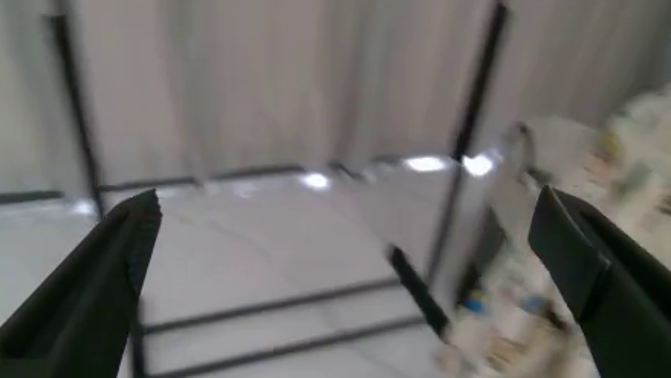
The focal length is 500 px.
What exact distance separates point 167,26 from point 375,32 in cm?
60.5

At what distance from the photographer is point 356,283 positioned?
1.347 m

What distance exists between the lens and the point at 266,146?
170.6 cm

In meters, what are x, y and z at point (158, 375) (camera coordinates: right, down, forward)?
(-0.385, 0.406, 1.027)

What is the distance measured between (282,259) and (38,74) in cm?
83.3

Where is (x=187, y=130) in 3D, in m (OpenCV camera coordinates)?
(-0.464, -0.180, 1.529)

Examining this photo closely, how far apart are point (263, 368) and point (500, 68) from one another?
1322 mm

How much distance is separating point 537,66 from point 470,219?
636 mm

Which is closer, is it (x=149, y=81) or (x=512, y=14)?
(x=149, y=81)

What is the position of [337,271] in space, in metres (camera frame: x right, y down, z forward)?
(0.002, 0.233, 1.380)

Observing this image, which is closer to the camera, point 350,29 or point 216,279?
point 216,279

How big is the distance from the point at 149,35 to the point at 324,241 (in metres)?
0.776

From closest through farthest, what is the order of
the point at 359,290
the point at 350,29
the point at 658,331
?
the point at 658,331 < the point at 359,290 < the point at 350,29

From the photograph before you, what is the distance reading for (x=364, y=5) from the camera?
1.494 meters

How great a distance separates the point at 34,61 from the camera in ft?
4.201

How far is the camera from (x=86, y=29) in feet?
4.310

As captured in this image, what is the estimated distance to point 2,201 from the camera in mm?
1442

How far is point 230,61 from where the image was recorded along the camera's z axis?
152.4 centimetres

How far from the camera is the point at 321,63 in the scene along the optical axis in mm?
1596

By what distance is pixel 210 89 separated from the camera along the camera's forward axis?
1535 mm

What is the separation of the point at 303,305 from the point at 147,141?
29.28 inches

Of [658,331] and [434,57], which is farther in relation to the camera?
[434,57]

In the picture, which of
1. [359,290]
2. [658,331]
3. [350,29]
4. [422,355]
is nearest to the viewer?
[658,331]
